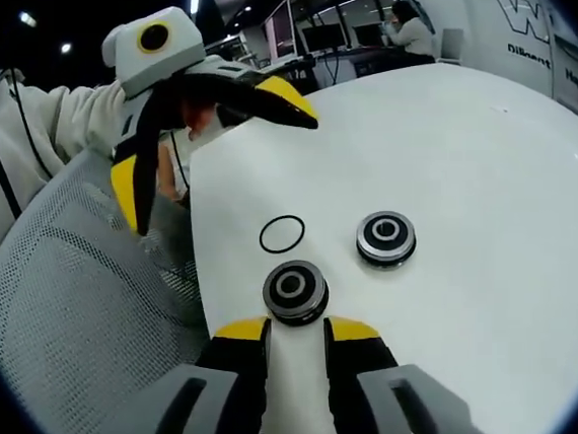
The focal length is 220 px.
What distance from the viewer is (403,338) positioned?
0.322 ft

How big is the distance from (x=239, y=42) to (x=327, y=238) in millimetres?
5764

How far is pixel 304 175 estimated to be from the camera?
0.249 metres

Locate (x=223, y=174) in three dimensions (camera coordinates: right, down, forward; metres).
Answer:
(-0.106, -0.068, 0.332)

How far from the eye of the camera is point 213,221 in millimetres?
246

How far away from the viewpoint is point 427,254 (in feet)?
0.425

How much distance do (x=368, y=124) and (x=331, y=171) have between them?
13.9 centimetres

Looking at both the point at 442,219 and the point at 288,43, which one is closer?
the point at 442,219

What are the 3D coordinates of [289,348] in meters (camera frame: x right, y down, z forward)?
(0.000, 0.083, 0.118)

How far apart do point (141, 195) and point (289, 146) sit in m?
0.255

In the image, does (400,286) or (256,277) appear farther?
(256,277)

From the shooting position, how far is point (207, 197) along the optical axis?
0.971 feet

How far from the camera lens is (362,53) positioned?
4.853ft

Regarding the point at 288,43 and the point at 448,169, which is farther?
the point at 288,43

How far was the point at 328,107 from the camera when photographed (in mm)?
416

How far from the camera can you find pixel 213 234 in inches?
8.96

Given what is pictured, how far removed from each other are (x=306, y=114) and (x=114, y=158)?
128mm

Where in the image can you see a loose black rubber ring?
[282,234]
